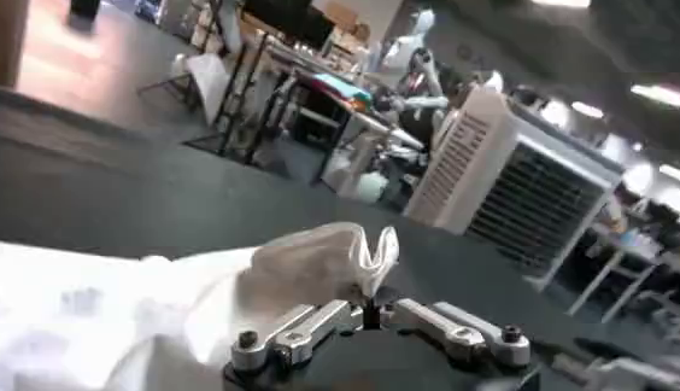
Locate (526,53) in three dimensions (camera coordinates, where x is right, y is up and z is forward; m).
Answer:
(2.997, 2.275, 6.315)

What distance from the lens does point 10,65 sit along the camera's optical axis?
2.785ft

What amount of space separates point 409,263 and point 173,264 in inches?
13.98

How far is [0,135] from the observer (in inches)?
16.10

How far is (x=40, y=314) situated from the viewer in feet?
0.85

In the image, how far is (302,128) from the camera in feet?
14.45

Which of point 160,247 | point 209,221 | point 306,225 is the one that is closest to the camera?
point 160,247

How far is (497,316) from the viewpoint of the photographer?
0.57m

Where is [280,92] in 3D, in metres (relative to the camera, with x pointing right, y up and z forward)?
(-0.341, 0.592, 2.298)

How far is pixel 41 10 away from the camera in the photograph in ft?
12.82

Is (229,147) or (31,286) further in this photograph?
(229,147)

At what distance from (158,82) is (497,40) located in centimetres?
525.9

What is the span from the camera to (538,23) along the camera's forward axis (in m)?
6.19

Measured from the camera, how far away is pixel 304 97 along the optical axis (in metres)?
4.30

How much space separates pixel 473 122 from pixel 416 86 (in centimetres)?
163.5

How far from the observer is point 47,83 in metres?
2.57

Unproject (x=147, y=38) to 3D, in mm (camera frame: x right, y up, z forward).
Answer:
(-2355, 1928, 4910)

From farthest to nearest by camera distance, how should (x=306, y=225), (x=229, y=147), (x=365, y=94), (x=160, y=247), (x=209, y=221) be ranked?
(x=229, y=147), (x=365, y=94), (x=306, y=225), (x=209, y=221), (x=160, y=247)

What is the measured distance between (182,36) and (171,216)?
604.4 centimetres

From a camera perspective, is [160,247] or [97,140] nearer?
[160,247]

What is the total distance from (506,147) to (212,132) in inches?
95.64

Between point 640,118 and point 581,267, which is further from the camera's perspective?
point 640,118

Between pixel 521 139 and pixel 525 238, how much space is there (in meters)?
0.41
